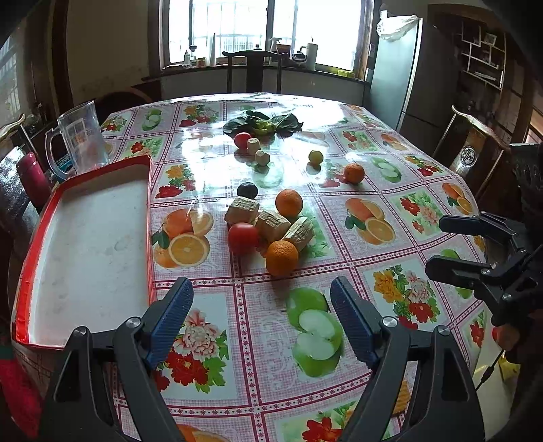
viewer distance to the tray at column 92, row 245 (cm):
20.6
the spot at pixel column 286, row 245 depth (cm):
19.0
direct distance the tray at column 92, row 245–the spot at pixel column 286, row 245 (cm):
24.4
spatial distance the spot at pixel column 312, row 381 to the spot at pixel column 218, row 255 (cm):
15.4
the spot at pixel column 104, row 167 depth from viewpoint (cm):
28.3
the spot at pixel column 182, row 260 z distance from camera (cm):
20.8
